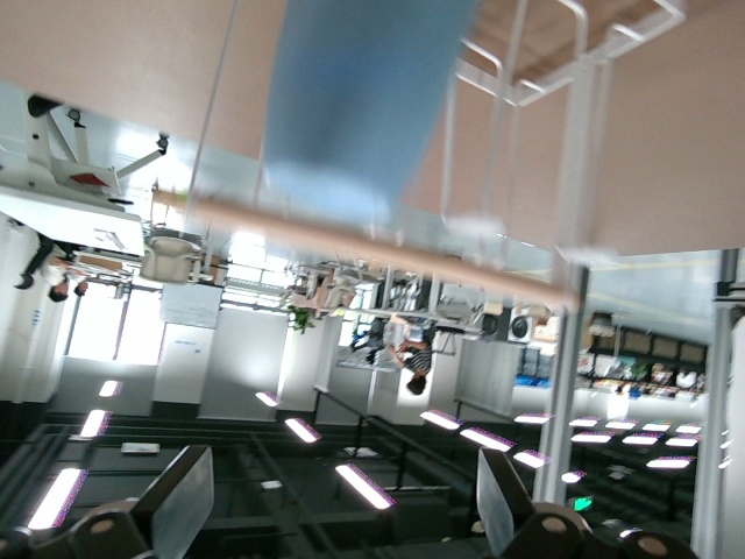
| the light-blue cup at 362,105 approach depth from the fingertips | 0.03 m |
| end effector line-up move for the light-blue cup at 362,105 | Right: 0.00 m; up: 0.13 m |
